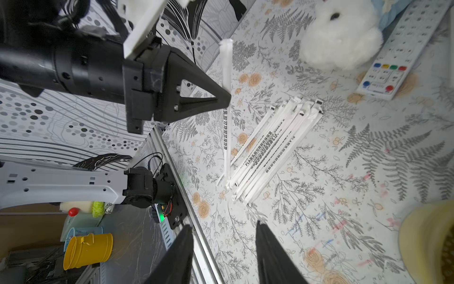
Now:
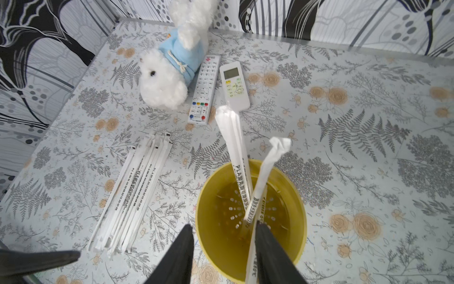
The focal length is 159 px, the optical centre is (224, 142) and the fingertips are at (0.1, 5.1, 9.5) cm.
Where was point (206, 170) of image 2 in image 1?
[369, 162]
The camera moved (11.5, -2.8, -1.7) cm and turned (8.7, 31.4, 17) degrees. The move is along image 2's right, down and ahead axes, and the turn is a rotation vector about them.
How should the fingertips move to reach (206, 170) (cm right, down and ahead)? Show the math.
Match in image 1: (369, 162)
Lens distortion: small
Without the rotation = (369, 162) rotated by (-8.7, -31.4, -17) degrees = (259, 157)
Shift in x = 259 - 206 = 53 px
Pixels from centre = 259 - 224 = 35 px
Depth = (focal length * move right - pixels from centre * move ahead) / shift = (159 * 11.5 - 35 * (-1.7)) / 53 = (1828.5 - (-59.5)) / 53 = 1888 / 53 = 35.6 cm
Right of the camera: about -4.2 cm
Down from the camera: about 5.8 cm
Offset = (right, down, depth) - fingertips = (-4.2, 5.8, 35.6) - (0.1, 5.1, 9.5) = (-4.3, 0.7, 26.1) cm
Between the fingers? no
